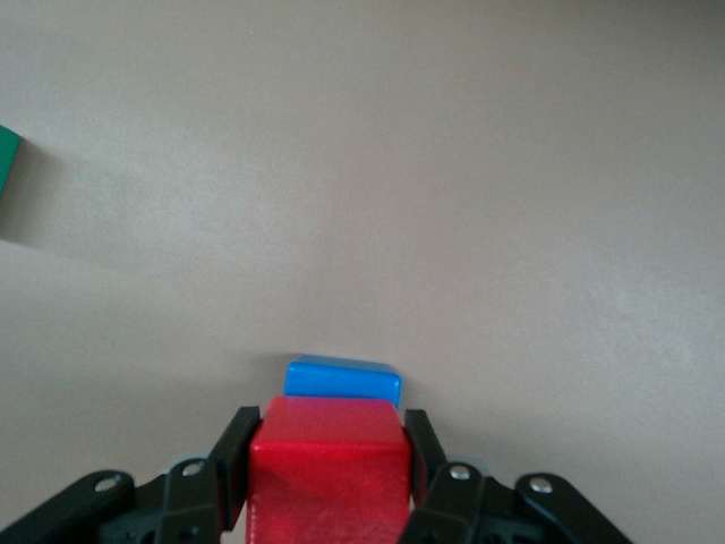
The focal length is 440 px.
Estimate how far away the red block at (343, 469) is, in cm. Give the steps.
True size: about 5.0 cm
Opposite edges: (248, 469), (410, 469)
Size in pixels = 410 - 248 = 162 px
Depth = focal length * true size / size in pixels = 440 * 5.0 / 162 = 13.6 cm
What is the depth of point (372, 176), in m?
0.243
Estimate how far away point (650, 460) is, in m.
0.237
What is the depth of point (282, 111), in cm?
24.4
